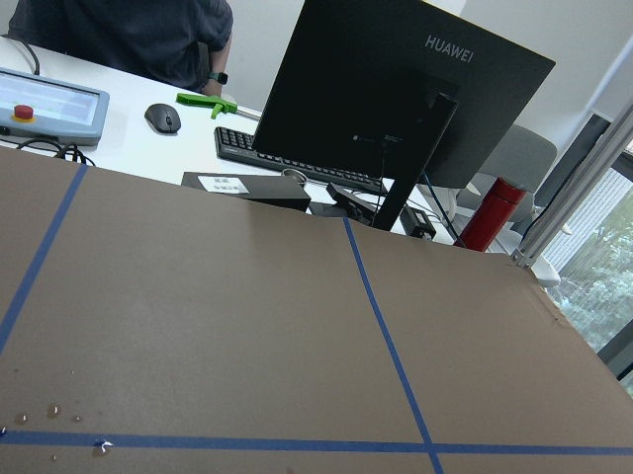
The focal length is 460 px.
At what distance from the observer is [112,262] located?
1.636ft

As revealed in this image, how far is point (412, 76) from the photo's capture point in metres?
0.776

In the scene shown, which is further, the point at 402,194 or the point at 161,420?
the point at 402,194

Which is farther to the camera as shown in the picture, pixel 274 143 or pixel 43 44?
pixel 43 44

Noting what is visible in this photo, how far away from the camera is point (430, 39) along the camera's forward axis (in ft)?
2.435

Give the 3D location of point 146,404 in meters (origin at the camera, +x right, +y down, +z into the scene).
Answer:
(-0.143, 0.143, 0.384)

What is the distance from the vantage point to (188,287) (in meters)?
0.510

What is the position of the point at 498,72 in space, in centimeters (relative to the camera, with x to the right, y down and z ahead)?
(33.3, -29.8, 83.4)

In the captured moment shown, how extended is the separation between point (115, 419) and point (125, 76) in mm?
1027

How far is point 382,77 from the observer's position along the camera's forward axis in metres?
0.760

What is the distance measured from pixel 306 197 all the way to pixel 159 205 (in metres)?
0.311

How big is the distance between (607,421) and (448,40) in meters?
0.612

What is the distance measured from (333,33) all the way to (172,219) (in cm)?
36.6

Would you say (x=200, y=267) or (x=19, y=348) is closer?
(x=19, y=348)

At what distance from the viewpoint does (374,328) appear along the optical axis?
57.3 centimetres

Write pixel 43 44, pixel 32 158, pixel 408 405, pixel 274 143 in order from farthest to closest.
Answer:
pixel 43 44
pixel 274 143
pixel 32 158
pixel 408 405

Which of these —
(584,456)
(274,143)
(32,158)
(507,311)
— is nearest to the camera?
(584,456)

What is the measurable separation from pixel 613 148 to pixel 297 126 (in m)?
0.517

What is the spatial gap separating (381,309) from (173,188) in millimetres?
339

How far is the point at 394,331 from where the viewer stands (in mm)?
584

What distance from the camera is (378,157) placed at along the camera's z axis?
87.6 cm

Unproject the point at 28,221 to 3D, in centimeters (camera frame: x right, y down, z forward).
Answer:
(-31.7, -1.5, 50.0)

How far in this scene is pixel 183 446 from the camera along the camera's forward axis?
367mm
